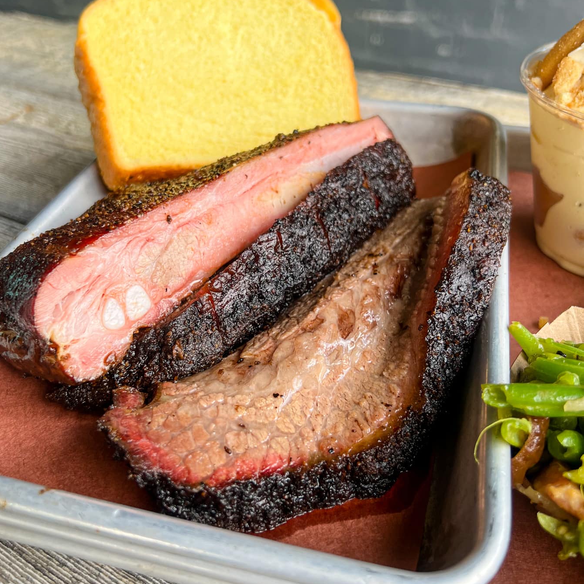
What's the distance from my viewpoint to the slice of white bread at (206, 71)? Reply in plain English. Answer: About 398 mm.
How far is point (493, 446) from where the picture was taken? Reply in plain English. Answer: Maybe 250 mm.
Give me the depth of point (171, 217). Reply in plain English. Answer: 316 mm from the camera.
